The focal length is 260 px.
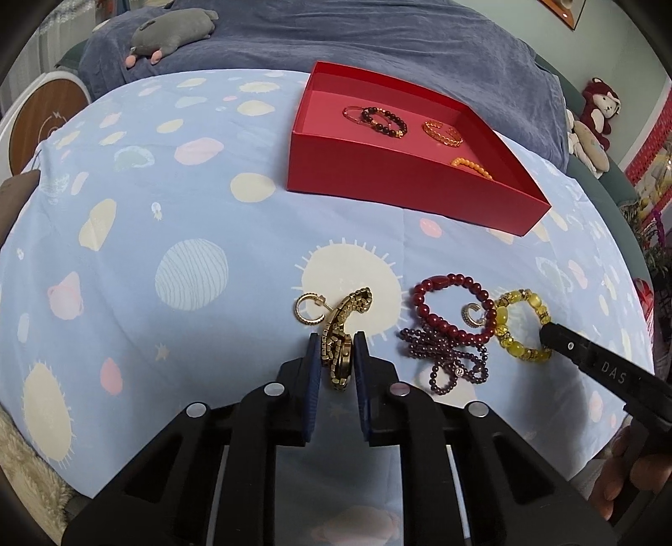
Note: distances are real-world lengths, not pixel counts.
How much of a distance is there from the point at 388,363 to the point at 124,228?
18.8 centimetres

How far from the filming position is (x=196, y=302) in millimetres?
126

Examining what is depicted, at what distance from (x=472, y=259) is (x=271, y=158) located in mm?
185

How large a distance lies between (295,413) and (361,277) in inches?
3.87

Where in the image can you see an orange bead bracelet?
(472,166)

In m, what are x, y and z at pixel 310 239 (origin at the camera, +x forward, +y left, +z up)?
(0.163, 0.017, 0.022)

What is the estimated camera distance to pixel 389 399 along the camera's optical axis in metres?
0.074

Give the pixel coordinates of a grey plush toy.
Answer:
(167, 35)

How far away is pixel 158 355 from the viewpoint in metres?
0.105

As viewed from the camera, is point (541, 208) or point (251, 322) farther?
point (541, 208)

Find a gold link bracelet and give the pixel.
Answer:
(334, 327)

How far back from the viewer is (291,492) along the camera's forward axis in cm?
8.6

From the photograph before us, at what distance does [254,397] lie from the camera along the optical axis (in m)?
0.073

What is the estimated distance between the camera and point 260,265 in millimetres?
146

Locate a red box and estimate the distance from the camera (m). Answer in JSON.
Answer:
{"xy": [402, 185], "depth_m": 0.176}

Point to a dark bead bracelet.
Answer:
(384, 121)

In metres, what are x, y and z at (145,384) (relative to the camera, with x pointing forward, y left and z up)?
(0.095, 0.096, -0.056)

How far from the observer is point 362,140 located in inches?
9.70

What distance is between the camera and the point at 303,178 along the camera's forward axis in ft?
0.561

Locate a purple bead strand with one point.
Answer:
(449, 363)

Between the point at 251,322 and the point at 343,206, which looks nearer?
the point at 251,322

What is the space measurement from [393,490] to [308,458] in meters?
0.048
